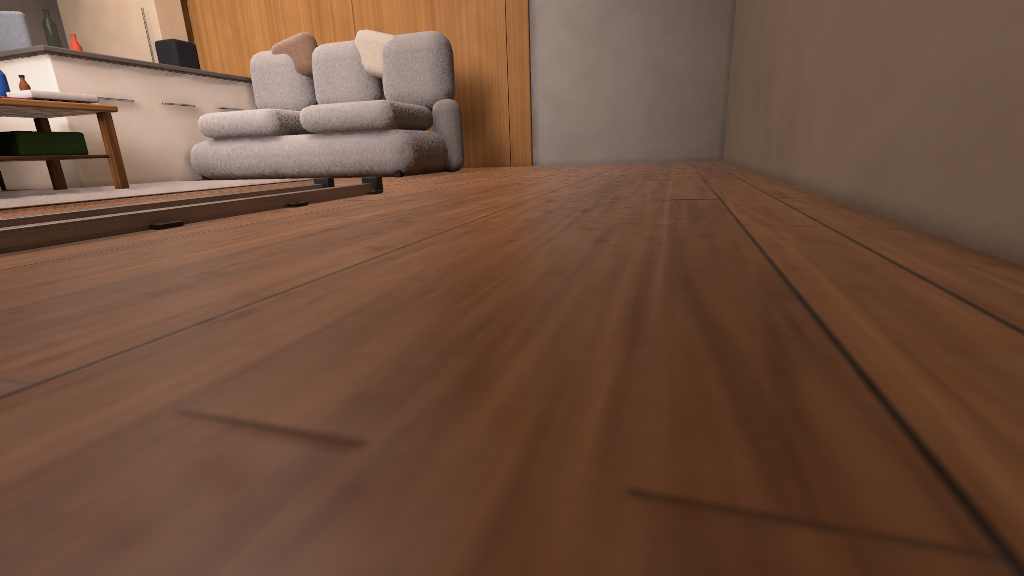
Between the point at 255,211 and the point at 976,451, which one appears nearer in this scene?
the point at 976,451

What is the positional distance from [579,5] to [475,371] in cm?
435.1

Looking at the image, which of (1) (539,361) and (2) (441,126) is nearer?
(1) (539,361)

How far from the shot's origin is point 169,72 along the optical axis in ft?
11.389

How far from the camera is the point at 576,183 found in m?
2.017

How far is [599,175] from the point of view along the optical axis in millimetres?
2537

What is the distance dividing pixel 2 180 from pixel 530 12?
4.020m

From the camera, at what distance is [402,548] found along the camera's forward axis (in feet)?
0.588

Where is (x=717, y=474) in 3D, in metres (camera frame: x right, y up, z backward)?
(0.091, -0.082, -0.213)

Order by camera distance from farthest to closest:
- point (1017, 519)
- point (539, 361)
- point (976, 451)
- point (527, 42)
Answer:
point (527, 42), point (539, 361), point (976, 451), point (1017, 519)

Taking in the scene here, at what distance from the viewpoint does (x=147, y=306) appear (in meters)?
0.496

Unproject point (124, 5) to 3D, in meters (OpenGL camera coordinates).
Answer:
(-3.828, 2.791, -4.764)

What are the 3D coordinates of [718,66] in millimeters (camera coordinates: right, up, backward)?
(1604, 1721, -3746)

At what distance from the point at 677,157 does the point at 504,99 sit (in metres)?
1.582

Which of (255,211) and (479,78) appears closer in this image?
(255,211)

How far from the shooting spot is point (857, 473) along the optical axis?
211 mm

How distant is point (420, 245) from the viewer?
0.773m

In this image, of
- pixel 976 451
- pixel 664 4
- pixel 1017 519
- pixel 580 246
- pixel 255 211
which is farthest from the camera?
pixel 664 4

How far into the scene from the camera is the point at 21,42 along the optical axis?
3.308m

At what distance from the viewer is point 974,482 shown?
20.3 cm

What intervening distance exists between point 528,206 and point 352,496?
3.594ft

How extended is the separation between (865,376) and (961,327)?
14.4 cm

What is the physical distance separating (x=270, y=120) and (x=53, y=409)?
11.465 feet
